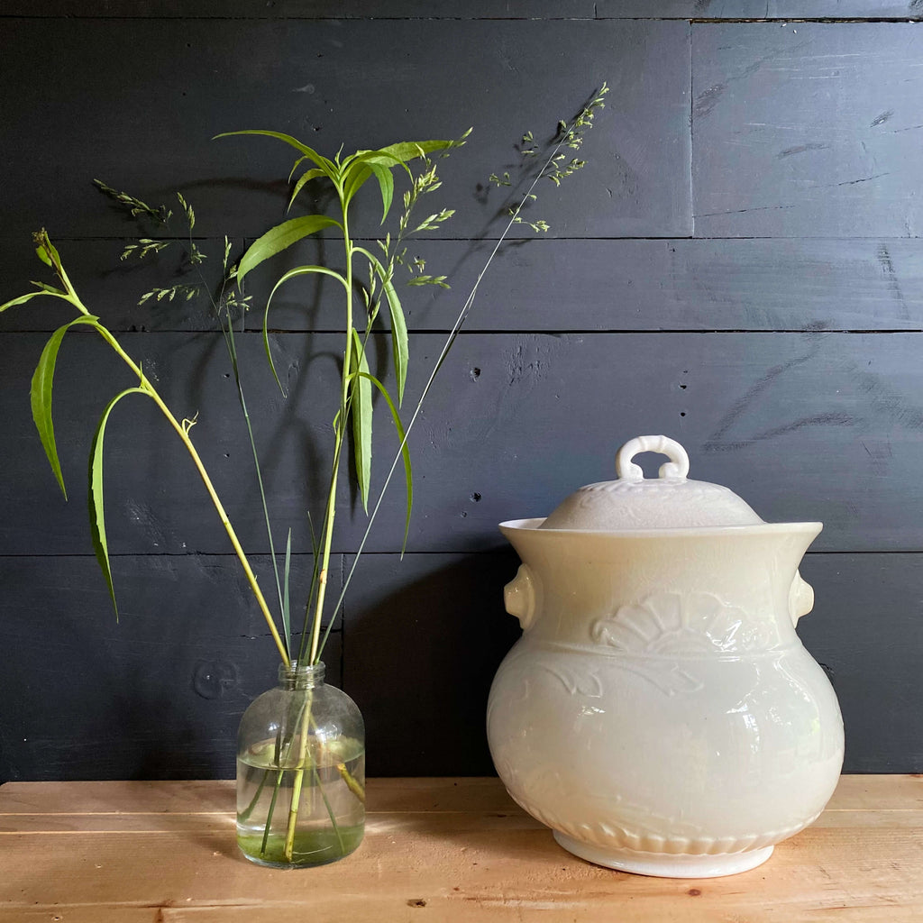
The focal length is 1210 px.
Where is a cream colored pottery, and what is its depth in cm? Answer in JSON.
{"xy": [664, 677], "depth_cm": 80.0}
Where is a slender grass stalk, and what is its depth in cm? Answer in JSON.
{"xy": [515, 217], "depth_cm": 101.5}
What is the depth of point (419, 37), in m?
1.022
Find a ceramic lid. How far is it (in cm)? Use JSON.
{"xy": [650, 497], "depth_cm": 84.4}
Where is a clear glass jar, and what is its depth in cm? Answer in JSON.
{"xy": [300, 772], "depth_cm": 84.7}
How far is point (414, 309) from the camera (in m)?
1.018
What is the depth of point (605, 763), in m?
0.789
